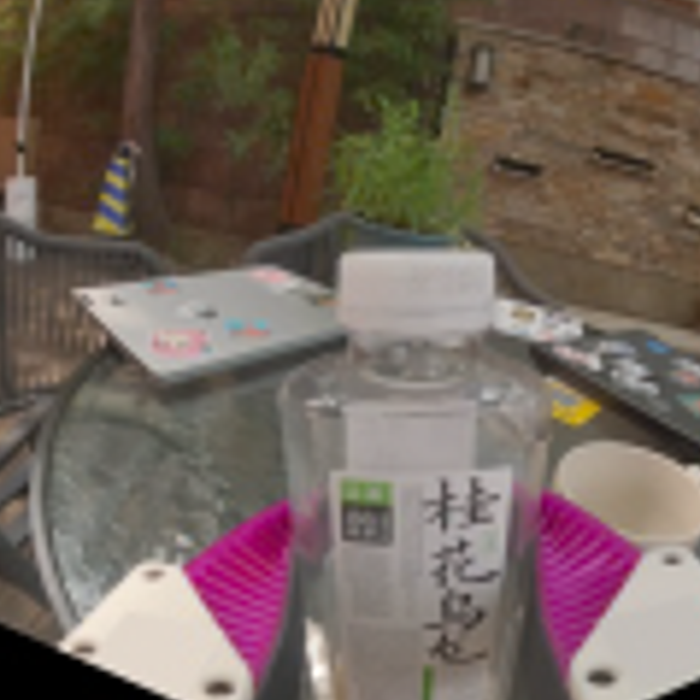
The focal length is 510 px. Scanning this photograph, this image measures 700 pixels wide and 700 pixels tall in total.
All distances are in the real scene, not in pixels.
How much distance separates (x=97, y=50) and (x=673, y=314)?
15.322 ft

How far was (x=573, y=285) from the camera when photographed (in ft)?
11.11

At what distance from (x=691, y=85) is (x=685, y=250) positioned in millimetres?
1236

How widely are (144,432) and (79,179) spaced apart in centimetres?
365.5

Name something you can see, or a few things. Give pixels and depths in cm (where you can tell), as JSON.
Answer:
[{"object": "small white cup-like vessel", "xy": [626, 491], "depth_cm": 25.7}, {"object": "stone wall", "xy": [638, 150], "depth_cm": 294.1}, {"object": "white screw cap", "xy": [414, 291]}]

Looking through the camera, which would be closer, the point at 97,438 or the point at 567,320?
the point at 97,438

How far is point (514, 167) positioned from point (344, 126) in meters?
1.20

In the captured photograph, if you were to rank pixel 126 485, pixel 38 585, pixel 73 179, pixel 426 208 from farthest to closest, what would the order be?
pixel 73 179
pixel 426 208
pixel 38 585
pixel 126 485

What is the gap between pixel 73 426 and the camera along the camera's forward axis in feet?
1.20

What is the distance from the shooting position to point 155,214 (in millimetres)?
3154

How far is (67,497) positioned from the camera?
295 mm

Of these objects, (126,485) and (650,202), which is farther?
(650,202)

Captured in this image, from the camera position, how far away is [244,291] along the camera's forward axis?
0.67m

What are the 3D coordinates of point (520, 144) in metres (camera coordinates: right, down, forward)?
(1.123, -1.364, 3.098)

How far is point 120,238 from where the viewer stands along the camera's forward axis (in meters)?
2.79

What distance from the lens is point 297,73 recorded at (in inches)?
108.38

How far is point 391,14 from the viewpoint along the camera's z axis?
252.6 centimetres

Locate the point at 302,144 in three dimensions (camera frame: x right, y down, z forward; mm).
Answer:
(-261, -1038, 2472)
